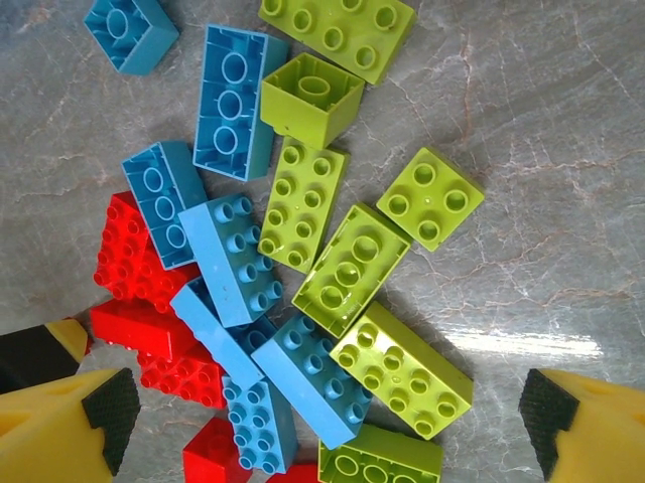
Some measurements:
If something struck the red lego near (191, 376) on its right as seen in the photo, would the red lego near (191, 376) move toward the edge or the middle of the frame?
The edge

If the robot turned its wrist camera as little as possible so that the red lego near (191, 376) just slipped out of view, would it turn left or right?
Right

